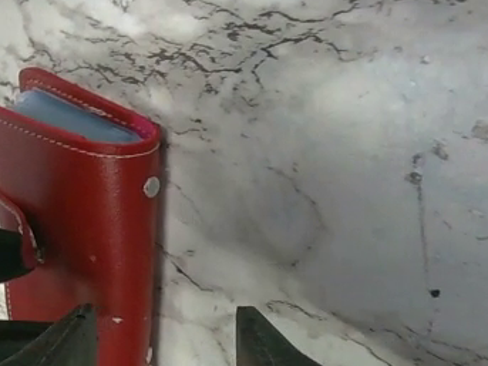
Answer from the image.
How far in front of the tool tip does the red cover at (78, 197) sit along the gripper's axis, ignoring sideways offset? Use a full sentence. Measured along the approach axis, the fingertips are short of the red cover at (78, 197) by 4.2 cm.
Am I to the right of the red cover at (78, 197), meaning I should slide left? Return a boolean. true
